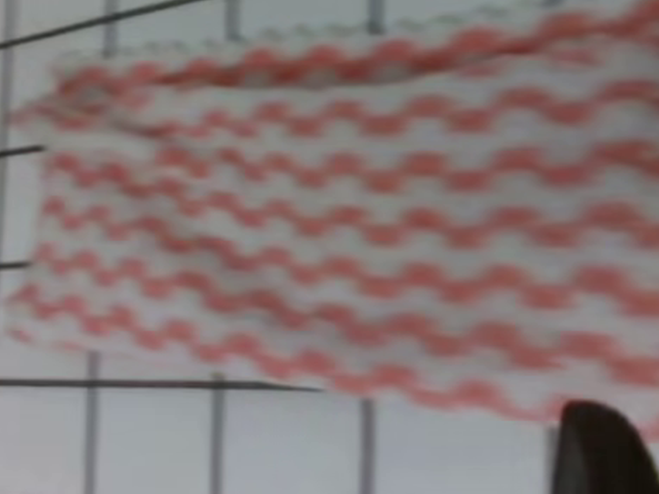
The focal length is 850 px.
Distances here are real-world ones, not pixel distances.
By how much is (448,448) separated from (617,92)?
9.6 centimetres

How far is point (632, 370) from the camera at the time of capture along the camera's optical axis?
198 millimetres

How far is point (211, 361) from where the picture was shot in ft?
0.782

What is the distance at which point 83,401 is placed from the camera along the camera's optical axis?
0.277 m

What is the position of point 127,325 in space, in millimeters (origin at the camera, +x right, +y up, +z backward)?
(-60, -23, -254)

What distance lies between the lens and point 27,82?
0.989 ft

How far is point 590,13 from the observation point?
0.210 metres

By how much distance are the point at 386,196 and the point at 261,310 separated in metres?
0.047

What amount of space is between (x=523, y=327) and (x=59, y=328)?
0.473ft

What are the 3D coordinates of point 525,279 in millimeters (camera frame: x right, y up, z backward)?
(48, -8, -211)

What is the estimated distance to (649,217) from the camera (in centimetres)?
20.0

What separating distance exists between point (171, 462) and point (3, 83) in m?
0.149

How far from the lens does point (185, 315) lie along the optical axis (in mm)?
244

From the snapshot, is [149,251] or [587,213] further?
[149,251]

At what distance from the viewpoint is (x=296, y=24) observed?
0.821ft

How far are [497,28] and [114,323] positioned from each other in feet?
0.453

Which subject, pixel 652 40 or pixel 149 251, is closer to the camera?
pixel 652 40

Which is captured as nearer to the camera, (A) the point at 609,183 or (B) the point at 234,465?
(A) the point at 609,183

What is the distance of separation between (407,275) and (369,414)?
0.039 metres

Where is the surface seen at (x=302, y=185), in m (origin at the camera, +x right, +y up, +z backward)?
(-0.008, 0.017, -0.238)

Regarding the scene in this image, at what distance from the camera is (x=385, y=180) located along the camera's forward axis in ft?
0.748
